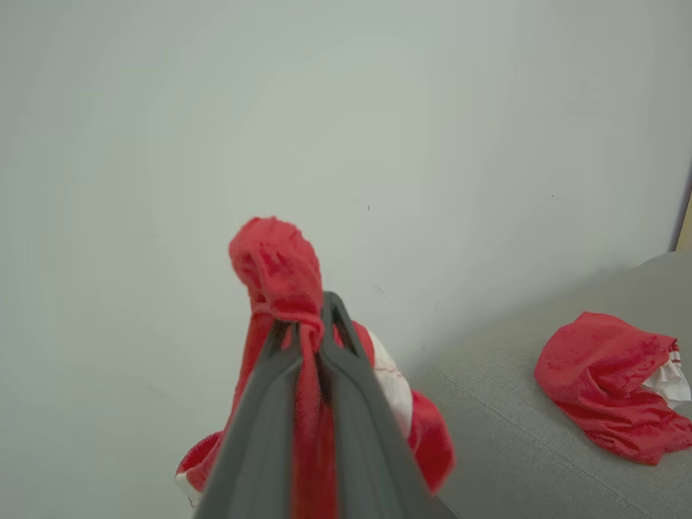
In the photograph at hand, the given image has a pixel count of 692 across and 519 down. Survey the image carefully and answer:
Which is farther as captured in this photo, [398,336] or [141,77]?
[398,336]

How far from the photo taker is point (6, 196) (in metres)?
0.356

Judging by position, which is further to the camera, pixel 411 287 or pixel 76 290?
pixel 411 287

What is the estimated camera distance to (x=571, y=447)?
0.467m

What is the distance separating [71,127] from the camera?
379 mm

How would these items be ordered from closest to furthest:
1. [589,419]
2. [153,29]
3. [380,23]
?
[153,29] → [589,419] → [380,23]

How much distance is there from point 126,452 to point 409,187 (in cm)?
67.1

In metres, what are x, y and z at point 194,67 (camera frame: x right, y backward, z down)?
(-0.195, -0.439, -0.250)

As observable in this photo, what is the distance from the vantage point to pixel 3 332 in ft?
1.245

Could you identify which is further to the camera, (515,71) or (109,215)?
(515,71)

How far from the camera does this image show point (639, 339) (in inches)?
18.48

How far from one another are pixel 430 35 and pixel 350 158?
0.829 feet

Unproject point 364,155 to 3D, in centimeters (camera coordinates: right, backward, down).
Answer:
(3.0, -61.2, -17.7)

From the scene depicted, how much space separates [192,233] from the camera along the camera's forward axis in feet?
1.589

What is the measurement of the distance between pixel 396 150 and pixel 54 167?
0.519 m

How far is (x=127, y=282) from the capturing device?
0.451 m

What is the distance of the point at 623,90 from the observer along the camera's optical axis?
3.210 ft

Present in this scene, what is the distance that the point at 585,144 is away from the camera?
3.124ft

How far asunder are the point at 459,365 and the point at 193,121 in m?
0.578

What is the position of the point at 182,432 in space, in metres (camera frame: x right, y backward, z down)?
(-0.275, -0.548, 0.293)

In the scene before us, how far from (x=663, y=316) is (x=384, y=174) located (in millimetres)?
602

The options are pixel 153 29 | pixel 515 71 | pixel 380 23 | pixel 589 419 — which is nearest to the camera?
pixel 153 29

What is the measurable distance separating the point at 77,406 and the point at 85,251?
233 millimetres
